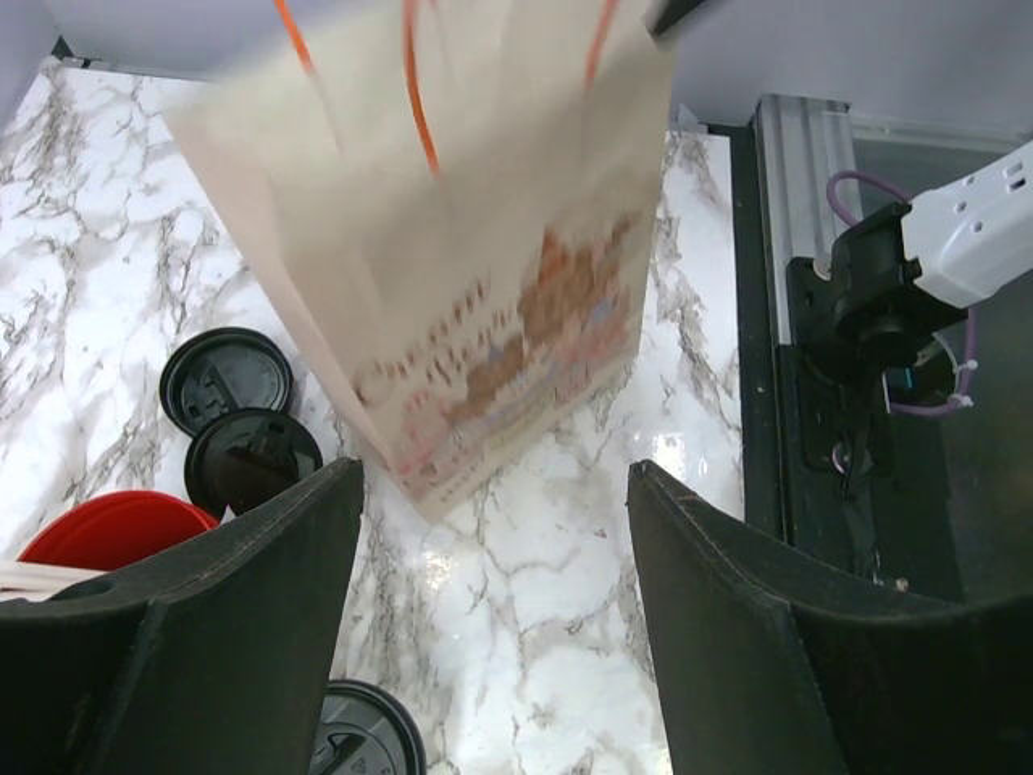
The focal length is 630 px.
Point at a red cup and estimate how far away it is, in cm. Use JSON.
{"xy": [120, 528], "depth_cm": 33.2}
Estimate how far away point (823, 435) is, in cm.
50.1
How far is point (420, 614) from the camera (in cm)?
44.2
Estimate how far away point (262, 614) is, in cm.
9.2
